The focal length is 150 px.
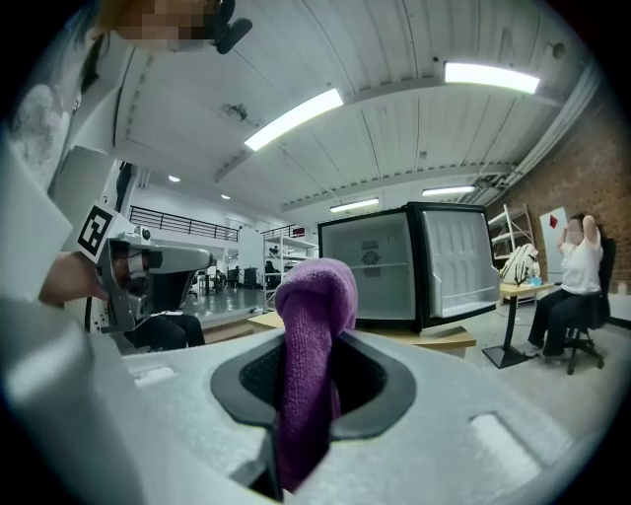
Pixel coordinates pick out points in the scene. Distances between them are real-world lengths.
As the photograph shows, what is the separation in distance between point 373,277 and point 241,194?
3.53m

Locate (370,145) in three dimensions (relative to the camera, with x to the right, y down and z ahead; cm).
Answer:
(82.8, -165.5, 196.6)

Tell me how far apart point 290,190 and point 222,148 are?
1.68 meters

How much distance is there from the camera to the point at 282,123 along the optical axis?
126.2 centimetres

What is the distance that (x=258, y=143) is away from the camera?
1494mm

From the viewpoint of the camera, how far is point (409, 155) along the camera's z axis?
6.836 feet

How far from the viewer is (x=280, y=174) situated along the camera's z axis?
2.62 m

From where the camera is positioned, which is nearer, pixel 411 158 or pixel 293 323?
pixel 293 323

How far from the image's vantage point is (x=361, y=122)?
5.117 ft

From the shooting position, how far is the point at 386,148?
2.00 meters

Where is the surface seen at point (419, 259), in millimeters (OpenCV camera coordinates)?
(350, 28, 452)

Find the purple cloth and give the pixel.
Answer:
[314,325]

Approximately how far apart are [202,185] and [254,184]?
121.5 centimetres

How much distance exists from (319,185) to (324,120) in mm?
1598

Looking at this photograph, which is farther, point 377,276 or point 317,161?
point 317,161

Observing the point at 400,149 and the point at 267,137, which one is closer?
the point at 267,137

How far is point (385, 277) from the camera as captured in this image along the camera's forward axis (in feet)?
2.37

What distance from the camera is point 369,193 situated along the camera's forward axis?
3.30 meters
